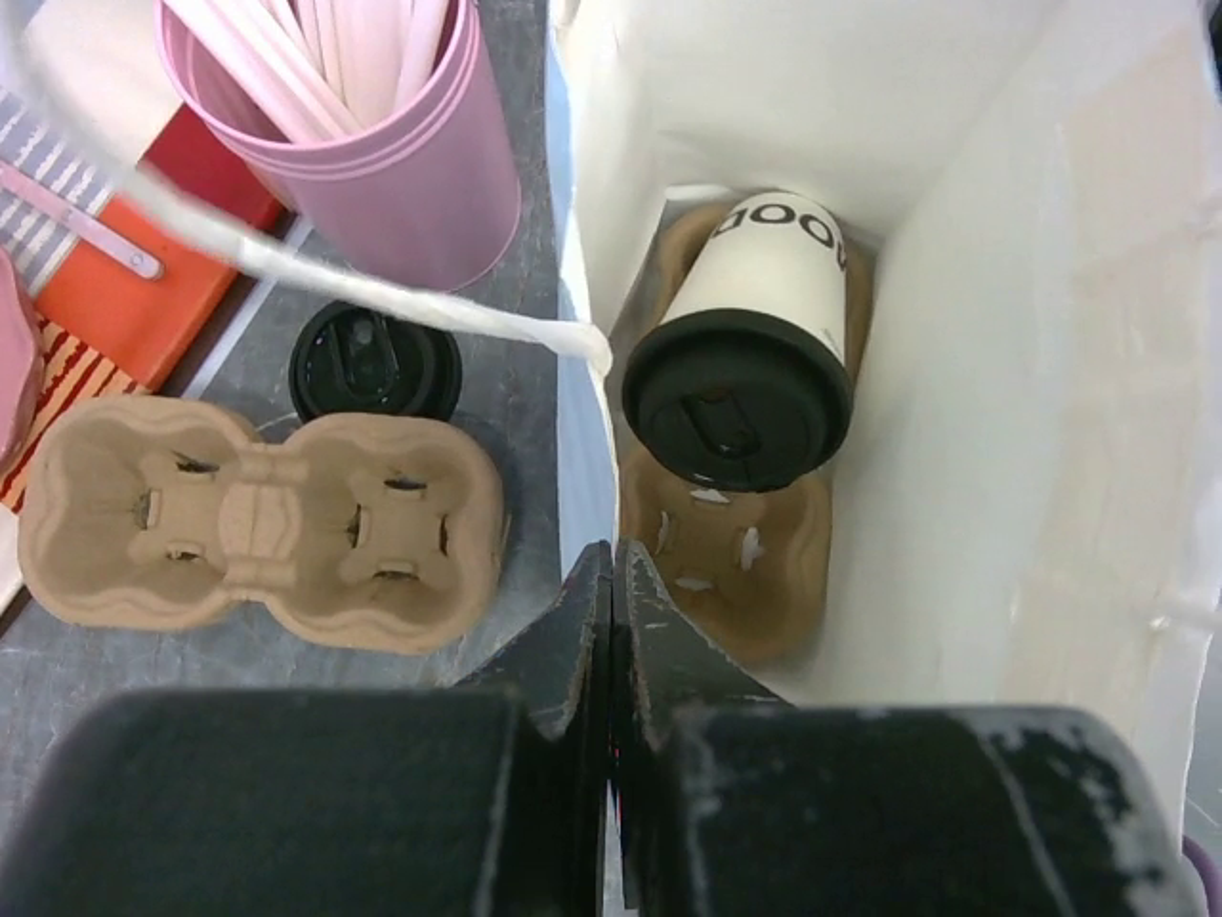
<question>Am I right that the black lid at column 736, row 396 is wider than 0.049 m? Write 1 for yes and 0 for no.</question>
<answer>1</answer>
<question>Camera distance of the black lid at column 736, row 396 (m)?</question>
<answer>0.261 m</answer>
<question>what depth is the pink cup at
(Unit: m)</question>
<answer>0.298 m</answer>
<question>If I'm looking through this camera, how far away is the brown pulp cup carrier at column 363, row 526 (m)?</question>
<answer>0.373 m</answer>
